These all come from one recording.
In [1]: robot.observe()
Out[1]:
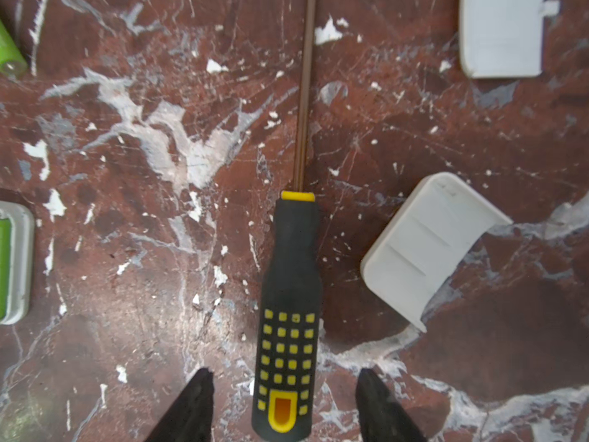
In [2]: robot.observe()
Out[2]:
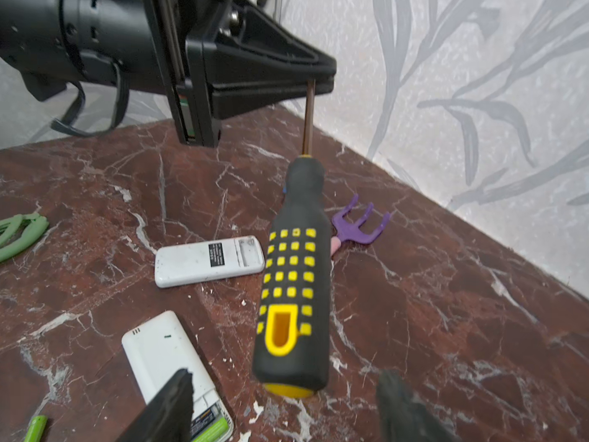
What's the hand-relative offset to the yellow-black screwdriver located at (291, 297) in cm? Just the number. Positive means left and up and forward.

[-0.4, 3.0, 0.5]

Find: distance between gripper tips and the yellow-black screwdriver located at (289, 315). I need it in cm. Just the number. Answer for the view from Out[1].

2.2

